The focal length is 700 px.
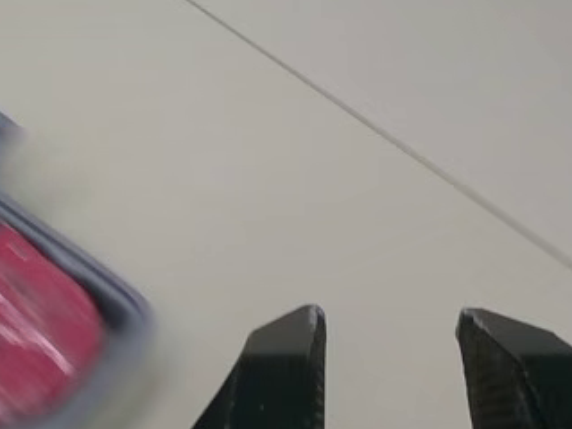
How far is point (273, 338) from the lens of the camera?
3.22 inches

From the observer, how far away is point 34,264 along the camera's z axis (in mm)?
216

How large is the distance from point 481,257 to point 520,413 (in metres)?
0.26

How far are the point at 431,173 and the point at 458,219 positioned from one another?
0.100ft

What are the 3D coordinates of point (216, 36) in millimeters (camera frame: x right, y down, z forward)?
(-35, -90, 368)

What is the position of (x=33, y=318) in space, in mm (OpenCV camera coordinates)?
(-73, 30, 206)

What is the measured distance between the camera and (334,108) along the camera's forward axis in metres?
0.36

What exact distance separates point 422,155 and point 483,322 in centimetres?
27.7

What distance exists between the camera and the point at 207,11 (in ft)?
1.25

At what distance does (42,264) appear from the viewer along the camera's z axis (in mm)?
217

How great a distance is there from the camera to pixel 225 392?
2.80 inches

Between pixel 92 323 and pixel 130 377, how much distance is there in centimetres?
2.2

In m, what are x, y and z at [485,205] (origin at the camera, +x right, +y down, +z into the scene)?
(0.099, -0.004, 0.344)

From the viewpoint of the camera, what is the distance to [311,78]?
0.37m

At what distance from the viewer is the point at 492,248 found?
321 mm

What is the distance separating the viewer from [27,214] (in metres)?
0.24
